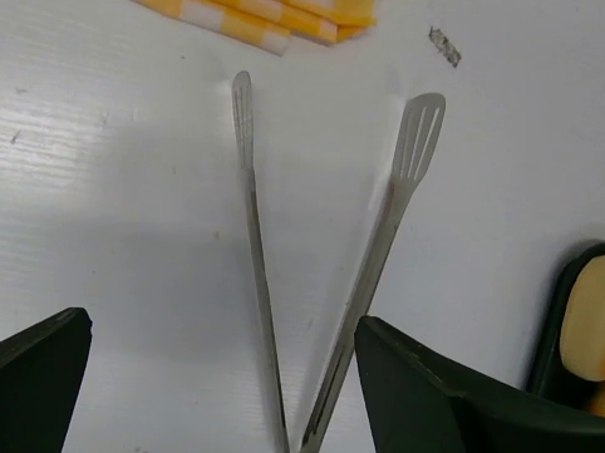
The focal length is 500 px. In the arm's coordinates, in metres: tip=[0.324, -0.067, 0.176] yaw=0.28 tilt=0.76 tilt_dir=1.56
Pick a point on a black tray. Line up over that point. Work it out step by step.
Black tray: pixel (550, 380)
Where the gripper would land: (160, 252)
Gap right in the picture ≈ 0.293 m
Gap up in the picture ≈ -0.104 m
Picture right, in the arm's axes = (cos(yaw), sin(yaw)) = (cos(0.28), sin(0.28)) = (0.961, 0.276)
Picture up, in the arm's axes = (-sin(yaw), cos(yaw)) = (-0.276, 0.961)
Move = gap right · picture right + gap up · picture up = 0.293 · (0.961, 0.276) + (-0.104) · (-0.276, 0.961) = (0.310, -0.019) m
Target = tip + move = (0.324, -0.067) + (0.310, -0.019) = (0.634, -0.086) m
Length of the move = √(0.310² + (-0.019)²) = 0.311 m
Lined up already (within 0.02 m)? 0.311 ≥ 0.02, so no
